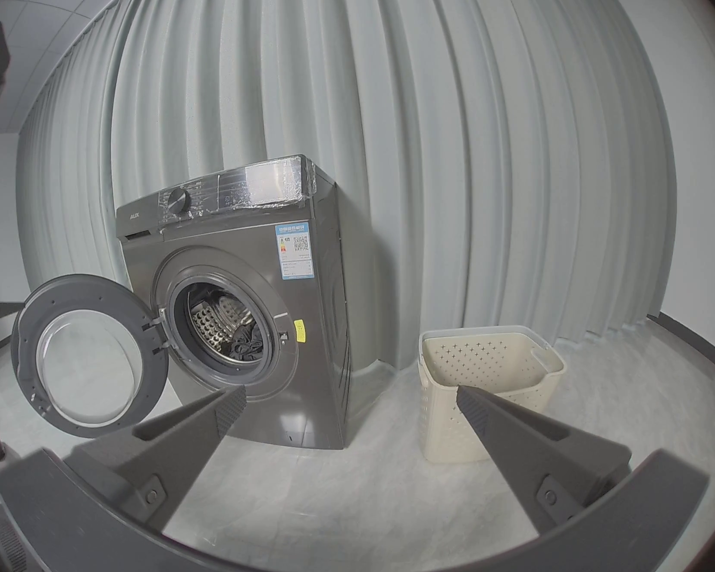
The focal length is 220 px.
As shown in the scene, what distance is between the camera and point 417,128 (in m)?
0.725

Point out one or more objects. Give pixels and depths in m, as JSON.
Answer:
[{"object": "basket", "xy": [447, 419], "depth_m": 0.492}]

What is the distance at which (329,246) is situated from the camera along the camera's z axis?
561 millimetres

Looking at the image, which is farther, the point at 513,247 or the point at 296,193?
the point at 513,247

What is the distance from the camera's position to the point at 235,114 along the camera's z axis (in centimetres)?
68.6

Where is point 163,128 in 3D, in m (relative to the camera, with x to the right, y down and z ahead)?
(-0.879, -0.709, 0.651)

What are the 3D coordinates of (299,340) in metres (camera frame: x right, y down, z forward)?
(-0.130, 0.124, 0.487)

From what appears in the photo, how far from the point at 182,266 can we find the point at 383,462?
0.800m

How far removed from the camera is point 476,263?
0.843m

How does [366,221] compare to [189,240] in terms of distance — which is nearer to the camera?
[189,240]

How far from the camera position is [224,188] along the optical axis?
14.95 inches

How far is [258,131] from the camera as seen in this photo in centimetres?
76.4

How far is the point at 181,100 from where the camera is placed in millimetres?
666

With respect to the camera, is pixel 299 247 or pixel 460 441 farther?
pixel 460 441

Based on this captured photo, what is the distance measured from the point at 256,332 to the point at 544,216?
3.861 feet

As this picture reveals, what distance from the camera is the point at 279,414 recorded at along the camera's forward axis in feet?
1.912

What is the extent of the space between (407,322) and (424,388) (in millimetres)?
408

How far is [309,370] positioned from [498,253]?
0.813 metres
